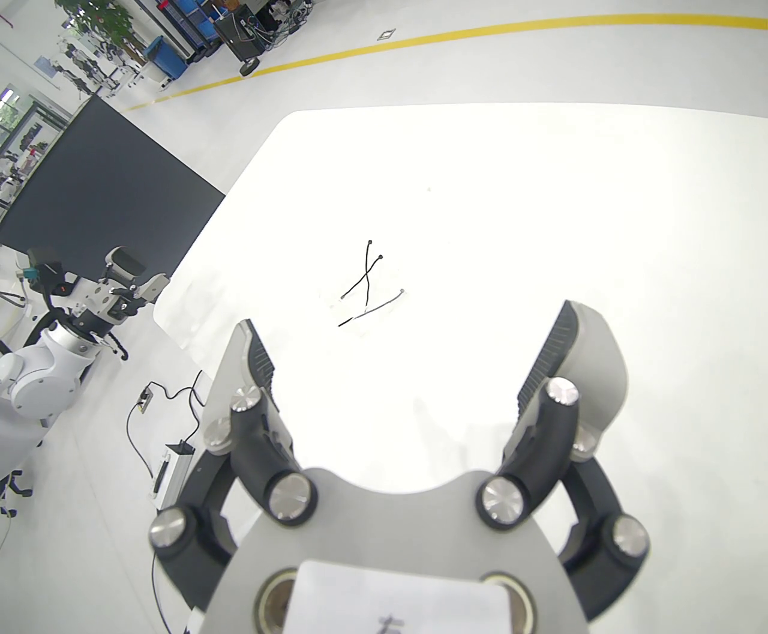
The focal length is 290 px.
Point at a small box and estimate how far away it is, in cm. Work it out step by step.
Position in the image: (171, 460)
Opposite edges: (158, 510), (185, 441)
Size in pixels = √((185 - 158)² + (510 - 441)²) = 74 px
Physical size ≈ 33.6 cm
Depth = focal length × physical size / size in pixels = 290 × 33.6 / 74 = 131.7 cm
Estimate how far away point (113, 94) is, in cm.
389.6
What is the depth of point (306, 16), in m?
3.069
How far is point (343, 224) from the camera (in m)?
0.480
